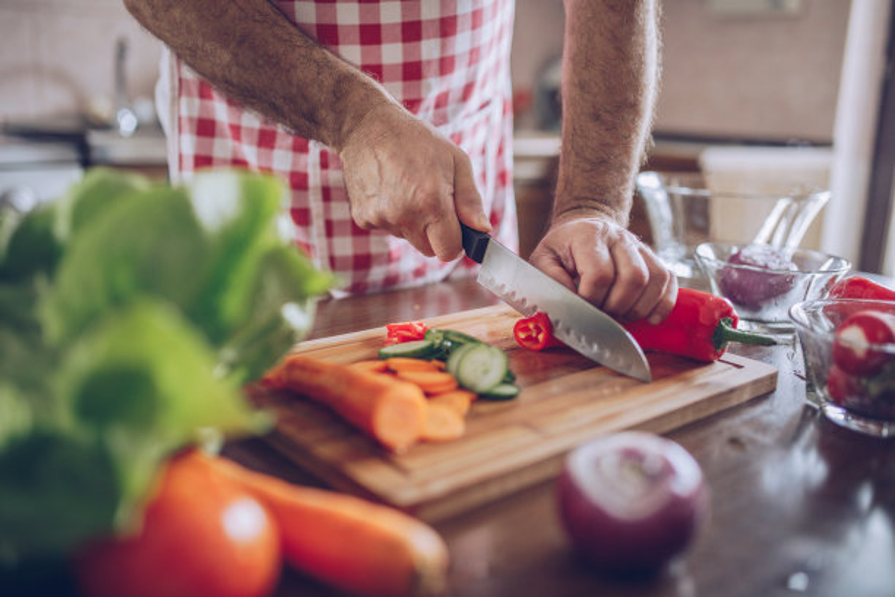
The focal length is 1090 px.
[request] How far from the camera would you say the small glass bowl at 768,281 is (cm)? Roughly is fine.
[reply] 89 cm
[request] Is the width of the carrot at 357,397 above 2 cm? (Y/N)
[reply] Y
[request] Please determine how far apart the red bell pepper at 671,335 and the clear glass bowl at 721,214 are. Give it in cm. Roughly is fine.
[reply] 33 cm
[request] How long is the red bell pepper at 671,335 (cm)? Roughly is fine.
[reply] 19 cm
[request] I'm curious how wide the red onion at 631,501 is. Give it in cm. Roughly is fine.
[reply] 8 cm
